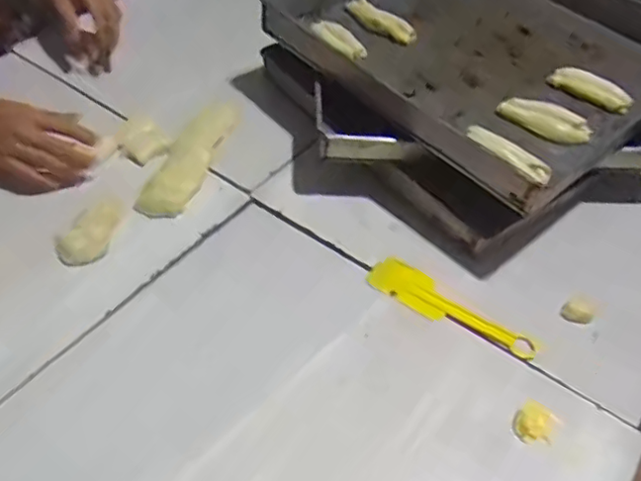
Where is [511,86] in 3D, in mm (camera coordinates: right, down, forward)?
(256, -205, 783)

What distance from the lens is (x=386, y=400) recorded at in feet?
1.806

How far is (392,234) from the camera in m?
0.710

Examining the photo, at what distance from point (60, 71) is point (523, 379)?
0.784 metres

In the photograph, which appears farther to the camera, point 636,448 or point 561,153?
point 561,153

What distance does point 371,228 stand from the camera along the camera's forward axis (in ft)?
2.345

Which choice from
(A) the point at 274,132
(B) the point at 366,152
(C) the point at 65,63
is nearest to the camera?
(B) the point at 366,152

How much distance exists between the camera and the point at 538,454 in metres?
0.537

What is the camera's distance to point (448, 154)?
642mm

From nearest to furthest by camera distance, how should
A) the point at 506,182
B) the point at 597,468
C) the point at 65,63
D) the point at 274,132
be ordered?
1. the point at 597,468
2. the point at 506,182
3. the point at 274,132
4. the point at 65,63

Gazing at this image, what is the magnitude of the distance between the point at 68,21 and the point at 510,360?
767mm

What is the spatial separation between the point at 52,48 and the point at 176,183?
34.6cm

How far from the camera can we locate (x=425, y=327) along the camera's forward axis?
0.615 meters

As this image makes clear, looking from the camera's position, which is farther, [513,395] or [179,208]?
[179,208]

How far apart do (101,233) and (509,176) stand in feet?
1.497

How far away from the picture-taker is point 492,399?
55.8cm

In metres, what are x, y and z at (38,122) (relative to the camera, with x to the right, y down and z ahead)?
(-0.340, -0.142, 0.707)

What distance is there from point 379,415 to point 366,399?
0.060ft

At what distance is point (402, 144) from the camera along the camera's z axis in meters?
0.685

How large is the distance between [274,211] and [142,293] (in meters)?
0.187

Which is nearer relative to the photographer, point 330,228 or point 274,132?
point 330,228

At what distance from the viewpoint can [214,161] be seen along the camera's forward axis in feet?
2.518

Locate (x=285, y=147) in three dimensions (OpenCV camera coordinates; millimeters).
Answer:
(-48, -126, 799)
